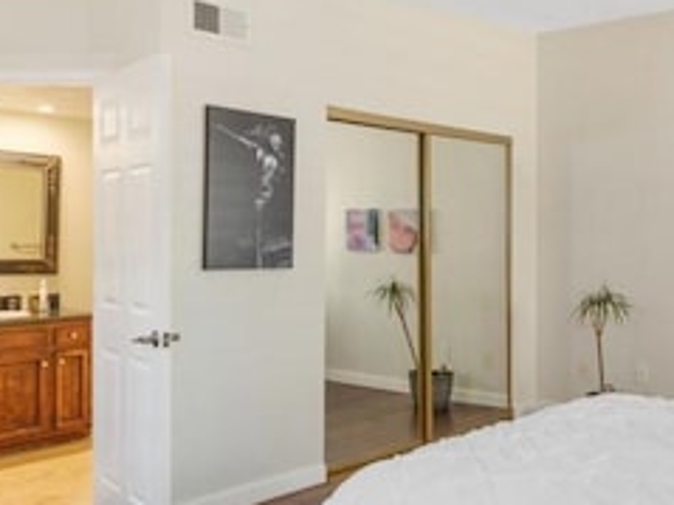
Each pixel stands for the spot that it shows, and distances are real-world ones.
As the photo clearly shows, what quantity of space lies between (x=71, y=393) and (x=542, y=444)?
395cm

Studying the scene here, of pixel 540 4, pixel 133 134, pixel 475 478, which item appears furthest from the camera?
pixel 540 4

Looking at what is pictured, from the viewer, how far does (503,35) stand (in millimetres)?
5380

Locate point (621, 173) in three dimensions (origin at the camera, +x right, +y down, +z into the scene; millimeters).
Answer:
(1840, -508, 5052)

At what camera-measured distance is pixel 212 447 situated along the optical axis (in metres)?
4.00

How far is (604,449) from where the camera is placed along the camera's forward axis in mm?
2342

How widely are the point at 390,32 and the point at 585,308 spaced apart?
2.11 meters

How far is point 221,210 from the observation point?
4018 millimetres

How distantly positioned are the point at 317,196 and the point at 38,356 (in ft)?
7.36

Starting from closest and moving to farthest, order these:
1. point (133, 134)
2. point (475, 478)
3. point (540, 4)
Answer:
point (475, 478) → point (133, 134) → point (540, 4)

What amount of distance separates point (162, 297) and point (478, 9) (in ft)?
8.97

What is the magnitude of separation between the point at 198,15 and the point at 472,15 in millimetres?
1909

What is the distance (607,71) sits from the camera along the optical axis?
5.14 meters

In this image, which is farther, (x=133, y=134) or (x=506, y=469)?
(x=133, y=134)

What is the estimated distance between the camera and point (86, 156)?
20.9ft

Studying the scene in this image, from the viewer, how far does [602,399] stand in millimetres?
2993

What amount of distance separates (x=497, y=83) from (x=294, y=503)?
2.93m

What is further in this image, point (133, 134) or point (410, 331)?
point (410, 331)

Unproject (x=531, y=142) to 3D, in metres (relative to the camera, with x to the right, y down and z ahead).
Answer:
(1.37, -0.76, 5.57)

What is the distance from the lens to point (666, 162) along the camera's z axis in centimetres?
481

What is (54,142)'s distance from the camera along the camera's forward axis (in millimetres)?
6255

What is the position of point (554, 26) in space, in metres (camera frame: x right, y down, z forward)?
(1.46, -1.50, 5.29)
